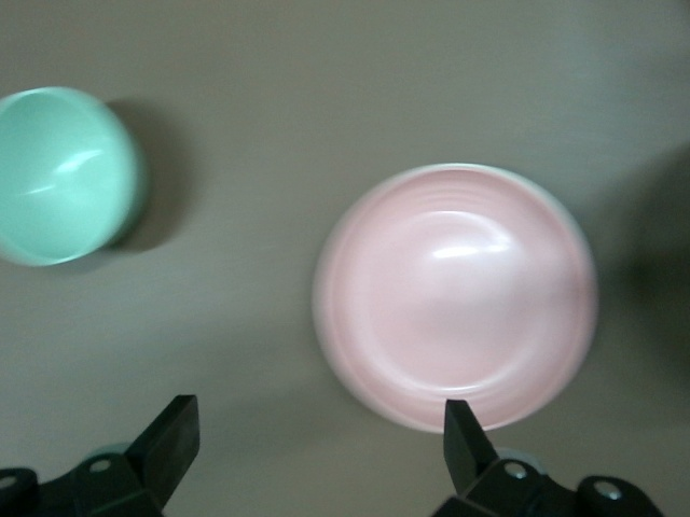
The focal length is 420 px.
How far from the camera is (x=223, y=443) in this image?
0.37 m

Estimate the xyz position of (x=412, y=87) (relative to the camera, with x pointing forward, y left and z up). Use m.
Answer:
(0.332, -0.051, 0.140)

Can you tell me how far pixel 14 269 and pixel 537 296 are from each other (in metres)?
0.46

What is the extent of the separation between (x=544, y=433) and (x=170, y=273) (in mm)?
338

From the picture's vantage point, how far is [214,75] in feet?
1.15

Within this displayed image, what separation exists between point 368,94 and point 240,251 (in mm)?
167

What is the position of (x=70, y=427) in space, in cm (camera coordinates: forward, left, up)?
(38.4, 25.8, -15.2)

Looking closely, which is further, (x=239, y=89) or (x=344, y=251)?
(x=239, y=89)

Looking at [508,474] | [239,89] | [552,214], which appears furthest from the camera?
[239,89]

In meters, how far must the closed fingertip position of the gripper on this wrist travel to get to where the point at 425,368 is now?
0.17

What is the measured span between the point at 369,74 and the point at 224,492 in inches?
14.96

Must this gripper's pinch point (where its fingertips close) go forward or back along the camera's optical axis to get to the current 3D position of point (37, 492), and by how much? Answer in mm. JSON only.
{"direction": "back", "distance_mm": 64}

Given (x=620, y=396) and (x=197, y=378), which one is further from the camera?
(x=197, y=378)

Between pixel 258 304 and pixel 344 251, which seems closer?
pixel 344 251

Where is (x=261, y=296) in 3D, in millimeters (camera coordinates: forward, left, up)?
(355, 74, -29)

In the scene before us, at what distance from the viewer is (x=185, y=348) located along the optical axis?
367 mm

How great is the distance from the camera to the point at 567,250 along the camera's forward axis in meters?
0.31

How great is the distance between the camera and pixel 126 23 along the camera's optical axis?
357 millimetres

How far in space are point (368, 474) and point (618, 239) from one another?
0.906 ft

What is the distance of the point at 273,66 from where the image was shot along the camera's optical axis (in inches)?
13.56

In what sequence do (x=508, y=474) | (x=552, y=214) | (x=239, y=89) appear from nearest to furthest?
(x=508, y=474) < (x=552, y=214) < (x=239, y=89)

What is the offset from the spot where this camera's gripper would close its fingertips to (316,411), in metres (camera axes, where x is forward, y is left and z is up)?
(0.191, 0.017, -0.065)

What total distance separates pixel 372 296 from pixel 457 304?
6.5cm

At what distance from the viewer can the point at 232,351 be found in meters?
0.36

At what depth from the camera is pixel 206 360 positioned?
365 millimetres

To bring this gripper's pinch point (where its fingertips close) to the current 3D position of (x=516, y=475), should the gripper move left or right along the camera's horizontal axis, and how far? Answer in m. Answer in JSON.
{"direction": "right", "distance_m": 0.052}

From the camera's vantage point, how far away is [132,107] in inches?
14.13
